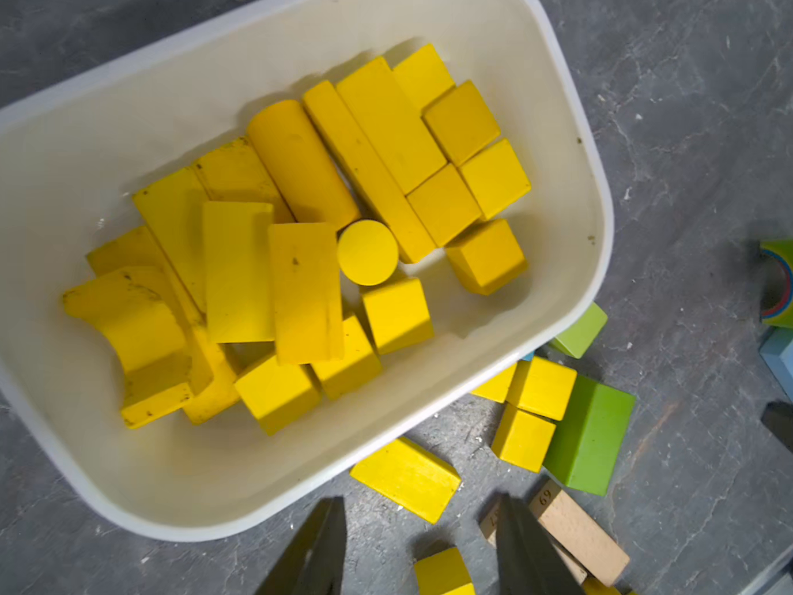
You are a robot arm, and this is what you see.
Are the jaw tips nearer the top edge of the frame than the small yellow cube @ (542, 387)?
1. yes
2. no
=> 2
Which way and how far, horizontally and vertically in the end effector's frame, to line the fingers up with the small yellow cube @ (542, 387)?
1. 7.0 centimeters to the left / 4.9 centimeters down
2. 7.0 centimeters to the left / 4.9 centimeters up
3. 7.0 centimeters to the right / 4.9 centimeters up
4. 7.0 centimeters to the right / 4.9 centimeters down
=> 4
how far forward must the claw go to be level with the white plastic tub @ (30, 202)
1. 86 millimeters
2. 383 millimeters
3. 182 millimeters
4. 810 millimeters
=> 1
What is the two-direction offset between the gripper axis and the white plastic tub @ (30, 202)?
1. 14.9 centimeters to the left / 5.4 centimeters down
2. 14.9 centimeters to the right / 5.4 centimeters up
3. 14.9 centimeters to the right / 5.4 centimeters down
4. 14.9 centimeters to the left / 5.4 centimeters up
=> 4
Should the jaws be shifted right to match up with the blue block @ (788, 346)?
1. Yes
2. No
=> 1
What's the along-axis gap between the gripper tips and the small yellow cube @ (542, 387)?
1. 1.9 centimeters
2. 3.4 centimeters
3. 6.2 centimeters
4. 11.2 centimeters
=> 4
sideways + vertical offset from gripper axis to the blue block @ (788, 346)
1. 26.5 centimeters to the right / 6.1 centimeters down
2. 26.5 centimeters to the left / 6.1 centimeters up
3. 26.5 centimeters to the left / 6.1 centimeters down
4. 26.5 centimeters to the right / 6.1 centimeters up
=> 1
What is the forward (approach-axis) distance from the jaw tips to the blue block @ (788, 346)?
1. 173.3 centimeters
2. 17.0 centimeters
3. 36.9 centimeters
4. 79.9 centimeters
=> 2
